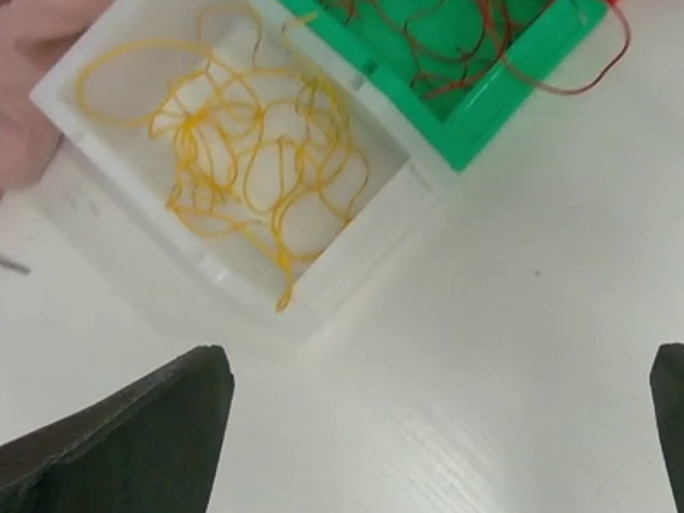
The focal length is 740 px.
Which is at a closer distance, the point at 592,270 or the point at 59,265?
the point at 592,270

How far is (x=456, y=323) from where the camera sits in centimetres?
40.9

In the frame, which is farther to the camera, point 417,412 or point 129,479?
point 417,412

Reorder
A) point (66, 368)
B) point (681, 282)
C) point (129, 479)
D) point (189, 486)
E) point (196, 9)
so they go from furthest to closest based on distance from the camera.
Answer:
point (66, 368)
point (196, 9)
point (681, 282)
point (189, 486)
point (129, 479)

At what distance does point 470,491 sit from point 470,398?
0.164ft

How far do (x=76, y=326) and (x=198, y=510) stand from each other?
35.5cm

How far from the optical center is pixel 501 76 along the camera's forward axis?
37.3cm

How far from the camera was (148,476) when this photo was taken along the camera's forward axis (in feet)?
0.367

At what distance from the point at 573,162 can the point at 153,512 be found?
1.123ft

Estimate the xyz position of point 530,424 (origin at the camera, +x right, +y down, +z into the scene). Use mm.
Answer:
(103, 92, 393)

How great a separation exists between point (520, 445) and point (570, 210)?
132mm

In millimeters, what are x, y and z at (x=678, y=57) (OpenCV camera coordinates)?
(189, -112, 395)

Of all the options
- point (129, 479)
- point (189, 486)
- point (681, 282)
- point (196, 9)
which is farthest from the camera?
point (196, 9)

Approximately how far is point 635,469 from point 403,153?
0.682ft

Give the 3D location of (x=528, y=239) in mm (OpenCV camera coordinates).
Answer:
(105, -10, 404)

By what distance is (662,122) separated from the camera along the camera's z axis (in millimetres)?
393

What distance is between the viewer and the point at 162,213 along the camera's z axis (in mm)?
370

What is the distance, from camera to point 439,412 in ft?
1.332

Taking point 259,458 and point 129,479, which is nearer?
point 129,479

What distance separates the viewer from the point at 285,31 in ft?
1.199

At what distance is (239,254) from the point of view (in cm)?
39.2

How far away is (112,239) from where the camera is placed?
463 millimetres

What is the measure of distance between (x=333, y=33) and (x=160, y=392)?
275 mm
